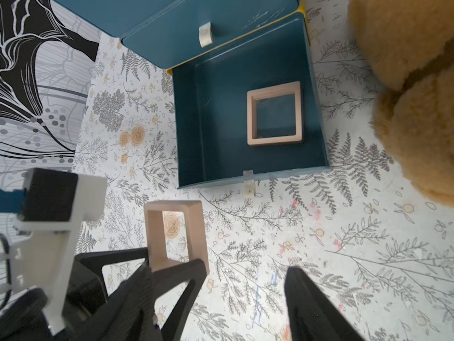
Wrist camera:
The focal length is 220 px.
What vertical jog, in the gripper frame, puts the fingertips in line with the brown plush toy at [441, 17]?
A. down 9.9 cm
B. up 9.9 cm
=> B
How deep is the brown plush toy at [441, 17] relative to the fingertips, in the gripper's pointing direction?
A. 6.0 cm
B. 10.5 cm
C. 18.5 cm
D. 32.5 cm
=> B
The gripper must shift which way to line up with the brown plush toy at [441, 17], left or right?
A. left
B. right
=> B
